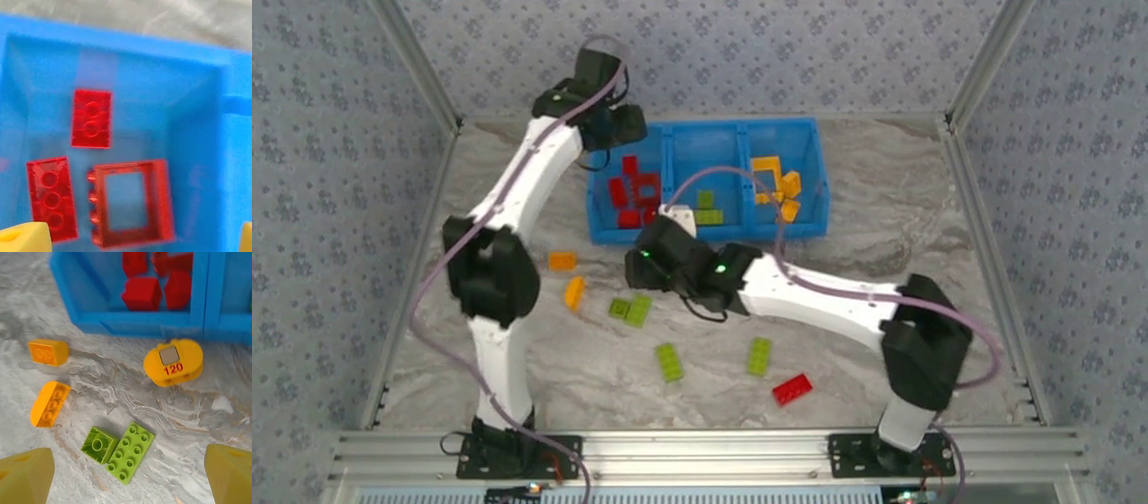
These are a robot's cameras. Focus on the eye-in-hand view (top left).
Checking: how far is the studded brick at pixel (90, 117) from my camera right now in metres? Reply in plain English.

The estimated depth of the studded brick at pixel (90, 117) from the camera is 0.268 m.

Is the studded brick at pixel (90, 117) small enough across to fit a 0.067 m opening?

yes

Along whichever side is longest, how long is the studded brick at pixel (90, 117) in metres? Reply in plain English.

The object referred to as the studded brick at pixel (90, 117) is roughly 0.047 m long.

